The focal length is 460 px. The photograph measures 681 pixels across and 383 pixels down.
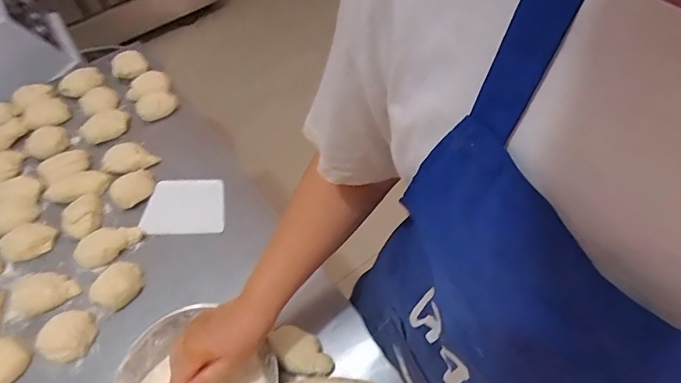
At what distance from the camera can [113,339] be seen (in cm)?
62.3

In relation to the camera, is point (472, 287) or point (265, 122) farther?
point (265, 122)

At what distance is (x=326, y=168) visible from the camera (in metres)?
0.420

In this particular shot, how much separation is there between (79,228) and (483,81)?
0.645m

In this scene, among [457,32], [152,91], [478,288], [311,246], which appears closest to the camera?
[457,32]

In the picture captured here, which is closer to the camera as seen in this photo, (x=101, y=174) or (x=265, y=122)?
(x=101, y=174)

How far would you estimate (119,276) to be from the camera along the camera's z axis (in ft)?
2.130

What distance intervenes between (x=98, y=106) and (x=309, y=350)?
1.881 feet

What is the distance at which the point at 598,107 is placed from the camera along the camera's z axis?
7.86 inches

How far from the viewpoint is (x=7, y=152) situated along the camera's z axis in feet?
2.499

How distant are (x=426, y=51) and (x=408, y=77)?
0.065ft

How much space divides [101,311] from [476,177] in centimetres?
57.9

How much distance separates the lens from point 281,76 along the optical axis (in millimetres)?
2110

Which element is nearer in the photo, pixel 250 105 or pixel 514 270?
pixel 514 270

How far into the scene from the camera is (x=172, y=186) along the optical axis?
73.7 cm

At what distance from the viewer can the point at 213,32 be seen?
6.076ft

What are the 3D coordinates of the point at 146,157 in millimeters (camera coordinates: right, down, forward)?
(-318, -55, 759)

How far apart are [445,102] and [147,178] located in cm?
61.4

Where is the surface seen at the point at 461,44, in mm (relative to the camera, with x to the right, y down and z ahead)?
(60, -73, 230)

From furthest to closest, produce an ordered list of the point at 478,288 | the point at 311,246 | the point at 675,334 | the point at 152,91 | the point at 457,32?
the point at 152,91 → the point at 311,246 → the point at 478,288 → the point at 457,32 → the point at 675,334

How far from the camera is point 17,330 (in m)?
0.627

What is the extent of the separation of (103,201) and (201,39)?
1.304 meters

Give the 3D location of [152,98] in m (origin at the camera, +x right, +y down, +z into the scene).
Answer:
(-0.331, -0.165, 0.819)
